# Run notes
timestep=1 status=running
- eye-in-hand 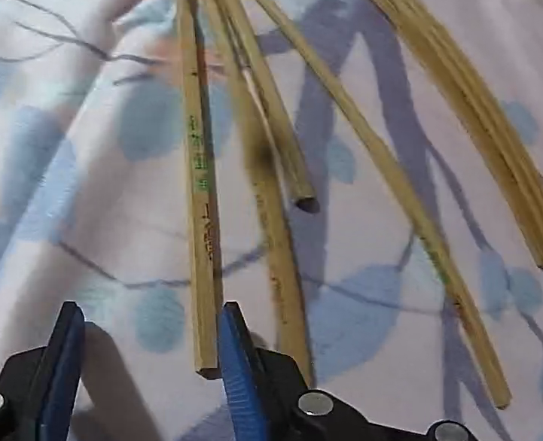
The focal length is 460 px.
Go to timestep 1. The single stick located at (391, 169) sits 17 cm from the camera.
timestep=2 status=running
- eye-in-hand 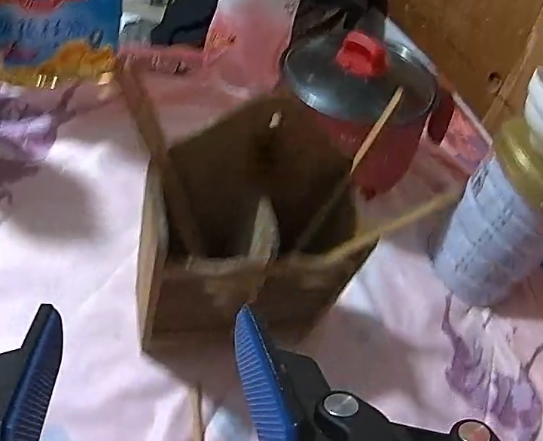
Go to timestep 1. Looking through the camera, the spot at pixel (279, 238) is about 15 cm away.
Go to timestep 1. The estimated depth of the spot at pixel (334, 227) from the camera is 16 cm.
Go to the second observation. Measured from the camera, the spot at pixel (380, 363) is 40 cm away.
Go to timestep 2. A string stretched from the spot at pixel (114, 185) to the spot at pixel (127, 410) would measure 22 cm.
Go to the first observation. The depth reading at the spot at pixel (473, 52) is 22 cm.
